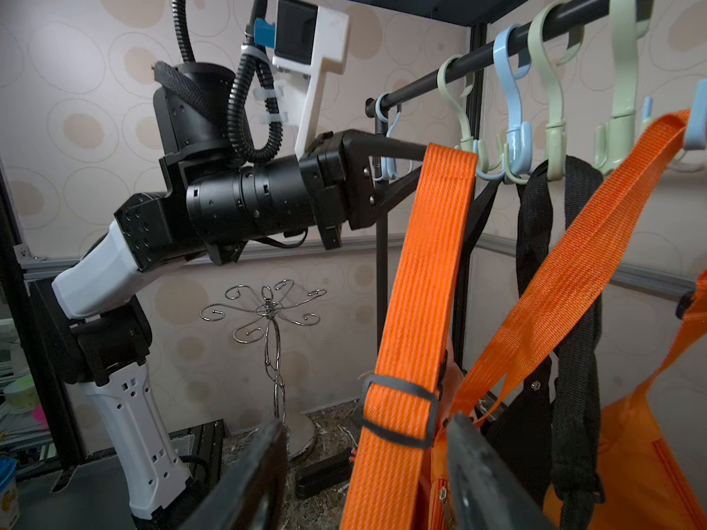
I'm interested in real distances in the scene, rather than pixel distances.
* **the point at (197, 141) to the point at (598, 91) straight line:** 0.69 m
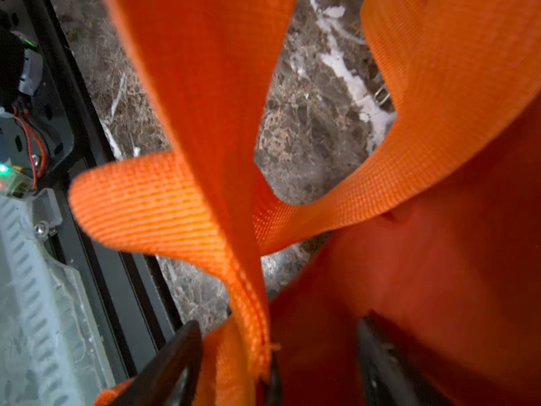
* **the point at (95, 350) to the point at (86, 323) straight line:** 0.02 m
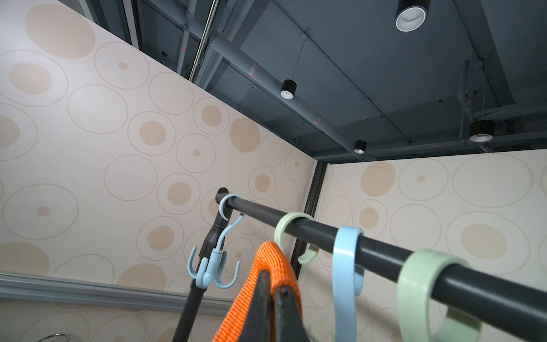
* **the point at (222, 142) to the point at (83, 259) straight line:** 0.40 m
